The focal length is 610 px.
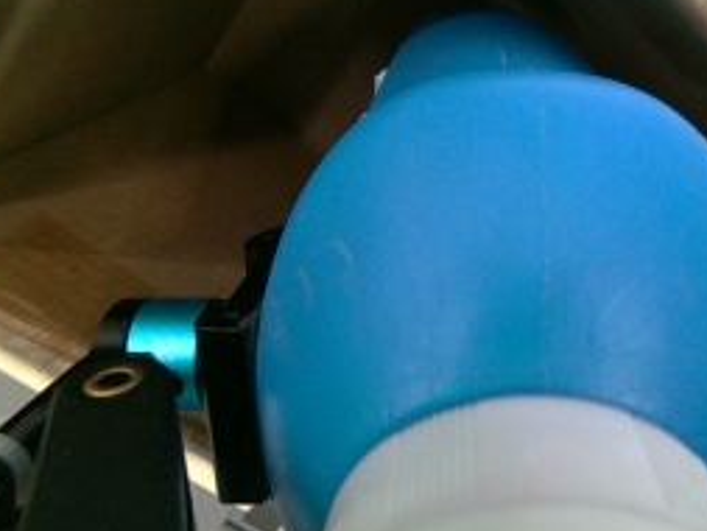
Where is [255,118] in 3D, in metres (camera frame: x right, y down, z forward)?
(-0.035, -0.053, 0.224)

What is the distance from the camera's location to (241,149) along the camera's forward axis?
0.195m

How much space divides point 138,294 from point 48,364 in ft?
0.094

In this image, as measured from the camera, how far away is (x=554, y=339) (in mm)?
61

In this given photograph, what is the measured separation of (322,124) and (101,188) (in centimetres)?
12.2

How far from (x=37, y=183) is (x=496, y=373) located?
0.097m

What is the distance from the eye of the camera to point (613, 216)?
6.4 centimetres

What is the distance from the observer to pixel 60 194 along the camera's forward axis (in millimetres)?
121

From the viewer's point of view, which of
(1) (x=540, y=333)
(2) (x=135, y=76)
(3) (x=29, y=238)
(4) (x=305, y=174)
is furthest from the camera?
(4) (x=305, y=174)

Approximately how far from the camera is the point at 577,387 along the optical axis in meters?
0.060

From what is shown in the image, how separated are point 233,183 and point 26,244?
0.241ft

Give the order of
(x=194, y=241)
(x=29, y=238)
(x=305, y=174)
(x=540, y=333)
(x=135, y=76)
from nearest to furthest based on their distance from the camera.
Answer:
(x=540, y=333) → (x=29, y=238) → (x=194, y=241) → (x=135, y=76) → (x=305, y=174)

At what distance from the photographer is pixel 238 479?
0.088 meters

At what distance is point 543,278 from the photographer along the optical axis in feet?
0.206

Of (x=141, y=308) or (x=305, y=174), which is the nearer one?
(x=141, y=308)

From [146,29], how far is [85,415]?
10.4cm

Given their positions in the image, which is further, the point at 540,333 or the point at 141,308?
the point at 141,308

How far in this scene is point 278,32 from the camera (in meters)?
0.227

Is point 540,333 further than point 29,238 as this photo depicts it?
No

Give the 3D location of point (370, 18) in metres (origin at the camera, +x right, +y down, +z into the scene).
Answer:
(0.007, -0.091, 0.221)

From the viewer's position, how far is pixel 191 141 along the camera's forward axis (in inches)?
6.96

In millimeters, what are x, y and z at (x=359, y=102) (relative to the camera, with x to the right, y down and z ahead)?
(3, -63, 233)

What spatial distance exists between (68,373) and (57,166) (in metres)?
0.063
